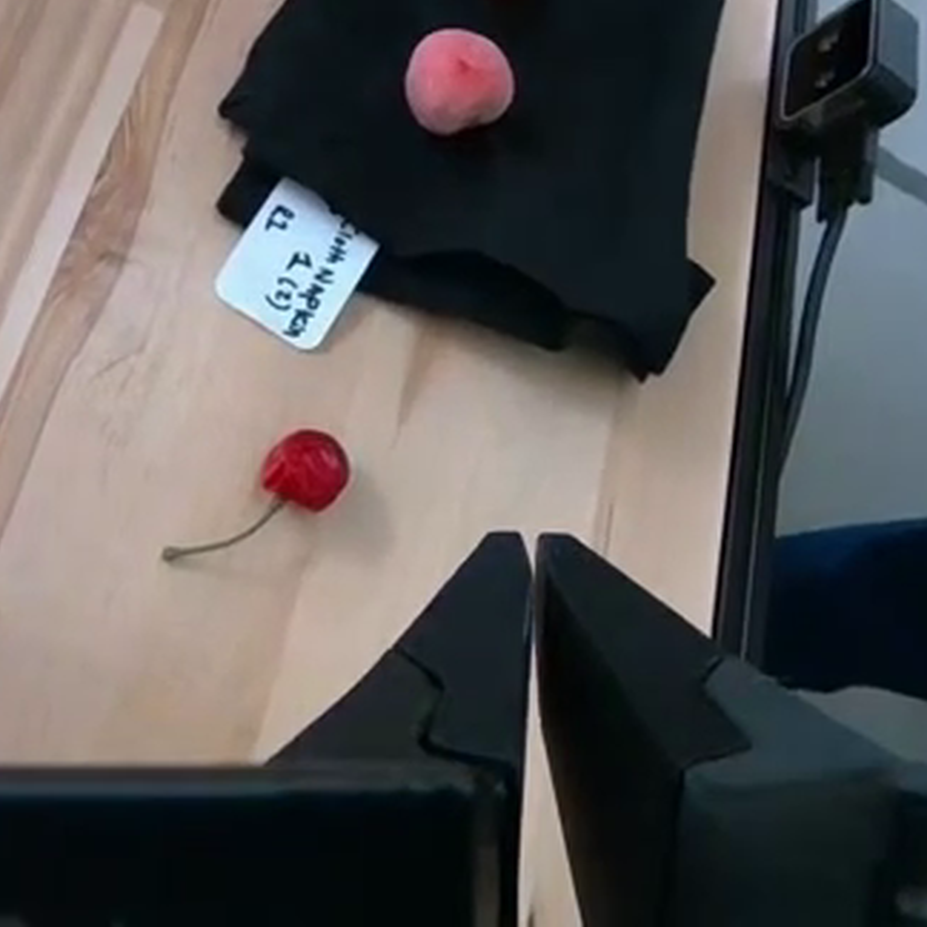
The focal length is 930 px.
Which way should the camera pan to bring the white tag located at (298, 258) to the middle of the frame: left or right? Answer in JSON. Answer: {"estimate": "left"}
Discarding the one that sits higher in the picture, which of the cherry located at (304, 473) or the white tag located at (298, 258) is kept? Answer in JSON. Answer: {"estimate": "the cherry"}
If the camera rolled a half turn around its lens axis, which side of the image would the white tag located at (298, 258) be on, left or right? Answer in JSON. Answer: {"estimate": "right"}
